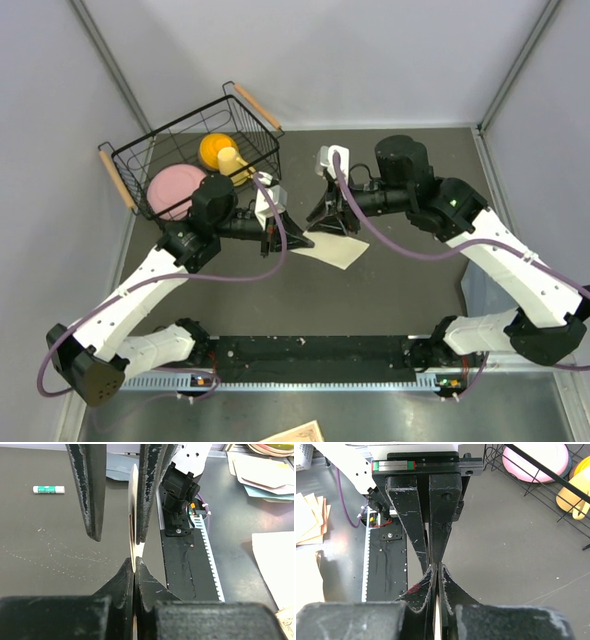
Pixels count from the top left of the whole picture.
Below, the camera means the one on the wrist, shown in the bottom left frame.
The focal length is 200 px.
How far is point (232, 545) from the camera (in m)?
0.53
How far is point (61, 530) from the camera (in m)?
0.51
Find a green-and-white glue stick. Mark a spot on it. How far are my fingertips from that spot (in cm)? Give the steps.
Where the fingertips would meet: at (134, 562), depth ≈ 14.9 cm
Green-and-white glue stick: at (48, 489), depth ≈ 55.3 cm
Forward = object depth - fingertip depth = 55.3 - 14.9 = 40.4 cm
Right of the fingertips ≈ -23.8 cm
Down from the fingertips ≈ -15.2 cm
Straight-line distance = √(forward² + right² + down²) = √(40.4² + (-23.8)² + (-15.2)²) = 49.3 cm
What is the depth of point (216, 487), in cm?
64.8
